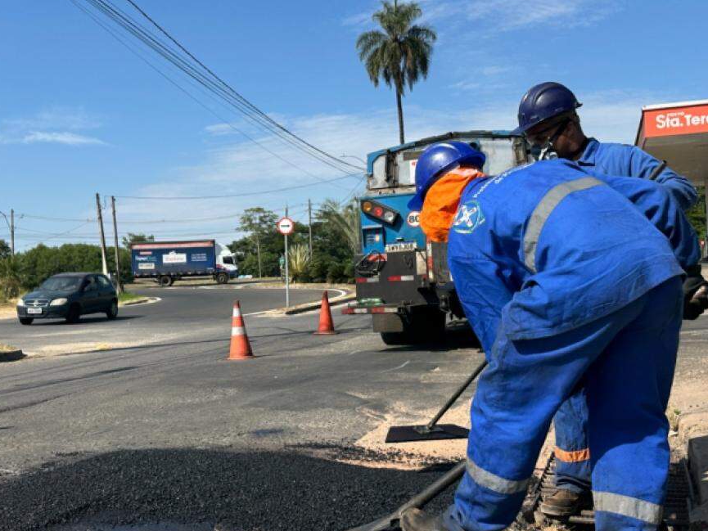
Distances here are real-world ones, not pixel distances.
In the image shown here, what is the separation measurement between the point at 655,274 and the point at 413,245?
8.24 metres

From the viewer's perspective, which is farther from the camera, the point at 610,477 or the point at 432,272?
the point at 432,272

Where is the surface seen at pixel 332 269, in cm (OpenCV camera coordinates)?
(-125, 24, 4639)

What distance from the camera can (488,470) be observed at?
263 cm

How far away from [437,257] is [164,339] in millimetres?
7940

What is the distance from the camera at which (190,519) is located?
11.9 ft

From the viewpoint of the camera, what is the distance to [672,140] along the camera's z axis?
2721 cm

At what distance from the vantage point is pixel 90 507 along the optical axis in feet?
12.5

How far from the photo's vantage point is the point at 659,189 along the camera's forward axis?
10.3 feet

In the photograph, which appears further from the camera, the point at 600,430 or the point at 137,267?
the point at 137,267

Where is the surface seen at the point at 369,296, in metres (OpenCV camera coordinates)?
(0.21, 0.43, 10.86)

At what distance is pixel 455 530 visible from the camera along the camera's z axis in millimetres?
2848

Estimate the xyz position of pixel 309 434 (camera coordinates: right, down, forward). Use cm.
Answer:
(-32, 121, 566)

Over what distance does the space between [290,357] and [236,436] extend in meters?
5.10

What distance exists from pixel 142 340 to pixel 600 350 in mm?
14632

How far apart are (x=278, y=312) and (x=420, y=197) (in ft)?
66.9

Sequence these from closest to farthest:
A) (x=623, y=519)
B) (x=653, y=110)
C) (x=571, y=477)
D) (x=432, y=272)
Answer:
(x=623, y=519)
(x=571, y=477)
(x=432, y=272)
(x=653, y=110)

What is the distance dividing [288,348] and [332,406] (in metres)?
5.49

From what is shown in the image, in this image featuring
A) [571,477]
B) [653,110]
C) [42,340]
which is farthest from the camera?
[653,110]

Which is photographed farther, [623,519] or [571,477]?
[571,477]

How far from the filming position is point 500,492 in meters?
2.64

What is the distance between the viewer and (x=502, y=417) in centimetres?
260

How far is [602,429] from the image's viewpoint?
2607mm
